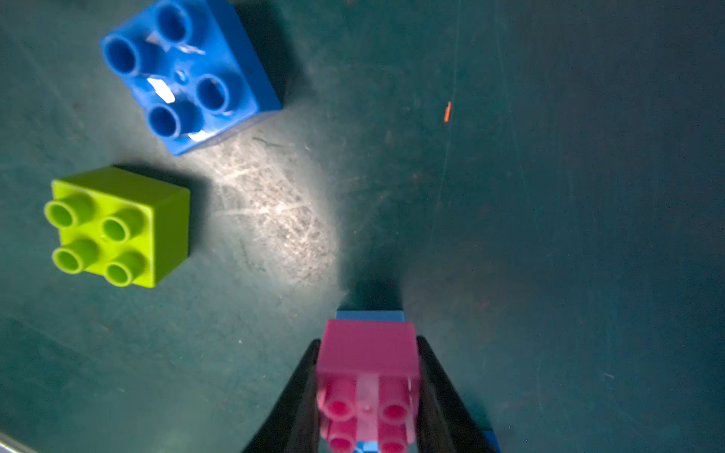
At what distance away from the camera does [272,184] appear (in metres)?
0.10

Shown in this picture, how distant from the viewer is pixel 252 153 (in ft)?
0.31

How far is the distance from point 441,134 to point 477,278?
0.198ft

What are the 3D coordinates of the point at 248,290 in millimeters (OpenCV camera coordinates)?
(-51, 30, 117)

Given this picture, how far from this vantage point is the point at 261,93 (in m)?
0.08

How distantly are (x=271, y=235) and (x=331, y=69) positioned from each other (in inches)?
2.50

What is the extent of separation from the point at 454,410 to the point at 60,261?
0.13 meters

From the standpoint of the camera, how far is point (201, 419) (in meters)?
0.15

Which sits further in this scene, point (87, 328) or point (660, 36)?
point (87, 328)

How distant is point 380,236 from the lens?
106mm

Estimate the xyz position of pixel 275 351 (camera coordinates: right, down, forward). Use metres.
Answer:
(-0.043, 0.062, 0.129)

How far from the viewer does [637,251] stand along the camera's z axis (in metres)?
0.11

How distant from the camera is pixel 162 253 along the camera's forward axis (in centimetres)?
9.4

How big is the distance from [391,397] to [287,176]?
0.254 feet

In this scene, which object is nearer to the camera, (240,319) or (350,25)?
(350,25)

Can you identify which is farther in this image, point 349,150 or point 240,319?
point 240,319

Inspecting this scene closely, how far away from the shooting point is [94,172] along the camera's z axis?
0.297ft

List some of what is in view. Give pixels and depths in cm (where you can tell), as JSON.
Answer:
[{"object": "pink brick", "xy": [368, 353], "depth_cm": 7.8}, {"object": "light blue brick", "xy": [370, 315]}]
